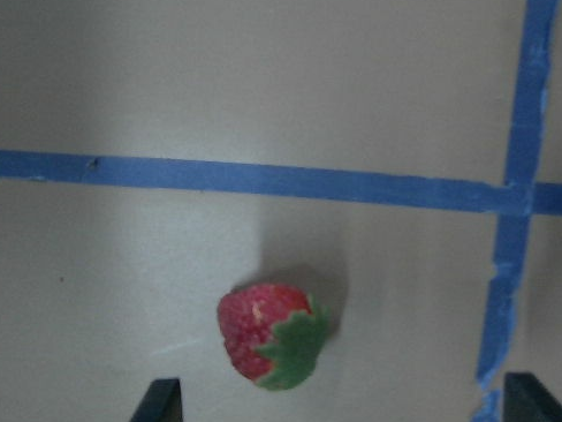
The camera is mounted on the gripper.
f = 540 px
Q: What is the distance between the point at 318,241 and the point at 454,345, measured point to point?
[A] 0.09m [B] 0.06m
A: B
Q: How far does the point at 30,231 sit from the point at 327,384?
[A] 0.20m [B] 0.11m
A: B
Q: Does the gap between the lens and the point at 454,345 exceed 0.4m?
[A] Yes [B] No
A: B
Q: What's the range from the camera to the point at 217,127?
[A] 0.07m [B] 0.17m [C] 0.11m [D] 0.27m
A: B
